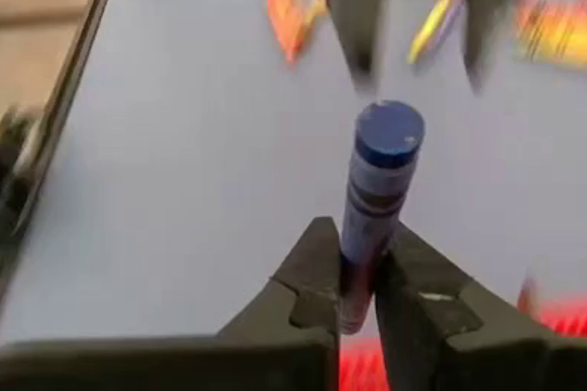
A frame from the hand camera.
### What is the current distance between the fingertips and the blue crayon at (370, 201)?
a) 0.011 m
b) 0.039 m
c) 0.021 m
b)

